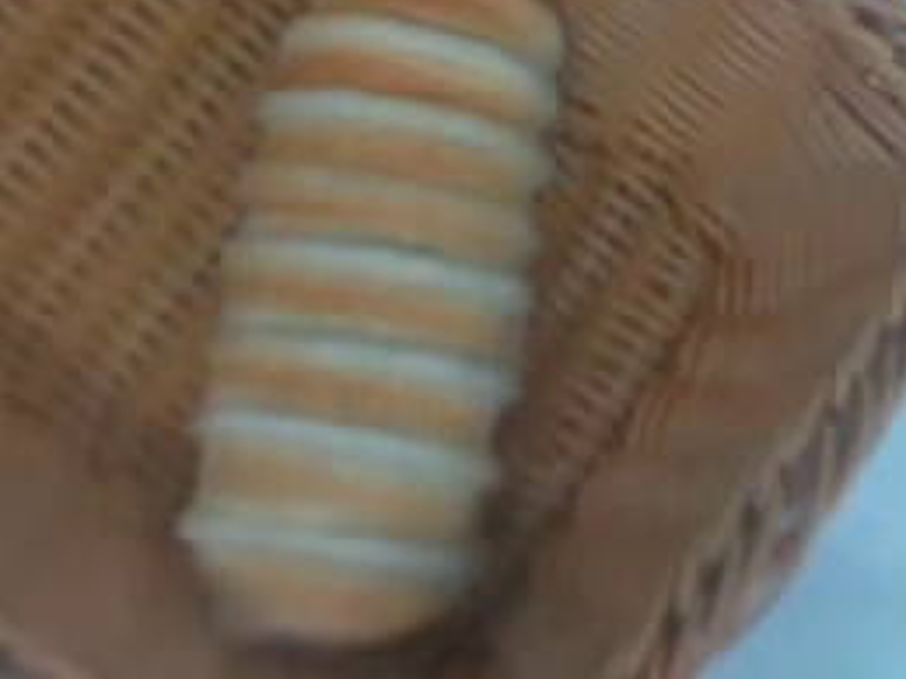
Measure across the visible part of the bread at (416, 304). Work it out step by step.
True size ≈ 6.3 cm
Edge pixels: (220, 273), (528, 322)
Size in the image = sqrt((528 - 220)^2 + (322 - 273)^2) = 312 px
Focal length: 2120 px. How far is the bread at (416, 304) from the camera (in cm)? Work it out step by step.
Depth = focal length * true size / size in the image = 2120 * 6.3 / 312 = 42.8 cm
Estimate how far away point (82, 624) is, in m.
0.389
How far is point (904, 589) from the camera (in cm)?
47.0
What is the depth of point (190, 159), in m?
0.465
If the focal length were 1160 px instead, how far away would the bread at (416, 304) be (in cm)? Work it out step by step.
Depth = focal length * true size / size in the image = 1160 * 6.3 / 312 = 23.4 cm
